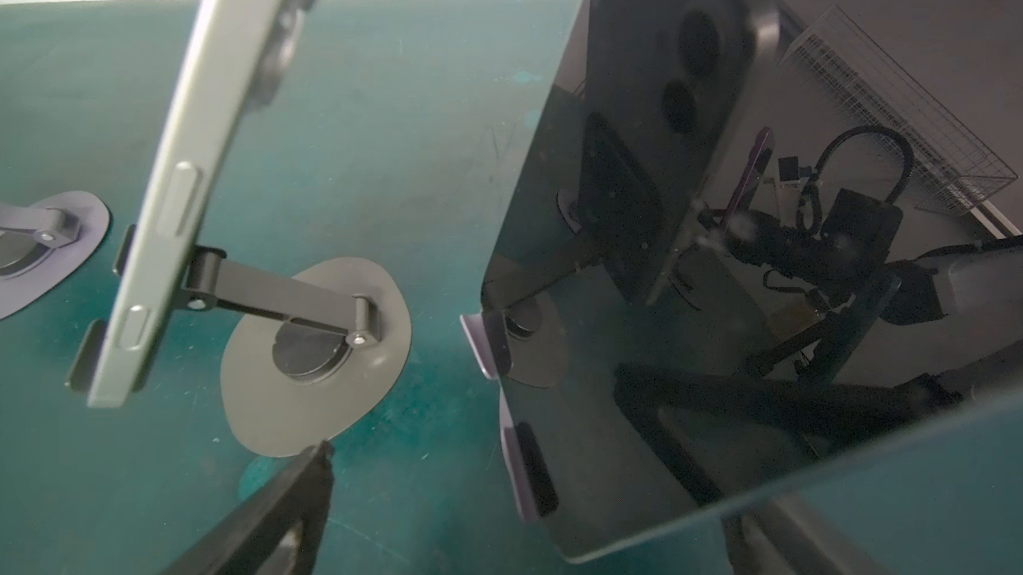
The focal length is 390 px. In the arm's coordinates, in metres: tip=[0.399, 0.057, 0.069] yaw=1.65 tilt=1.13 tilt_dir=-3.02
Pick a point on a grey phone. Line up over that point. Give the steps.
Grey phone: pixel (189, 179)
Going straight down, the gripper lands at: (531, 504)
Offset right in the image ≈ -0.055 m
Offset up in the image ≈ 0.031 m
Image right, in the arm's axes = (cos(yaw), sin(yaw)) = (cos(1.65), sin(1.65)) = (-0.079, 0.997)
Image up, in the arm's axes = (-sin(yaw), cos(yaw)) = (-0.997, -0.079)
Move = offset right * image right + offset up * image up = -0.055 * (-0.079, 0.997) + 0.031 * (-0.997, -0.079) = (-0.027, -0.057) m
New position = tip + move = (0.399, 0.057) + (-0.027, -0.057) = (0.372, 0.000) m
Distance to move = sqrt((-0.027)^2 + (-0.057)^2) = 0.063 m
Lined up already (within 0.02 m)? 0.063 >= 0.02, so no
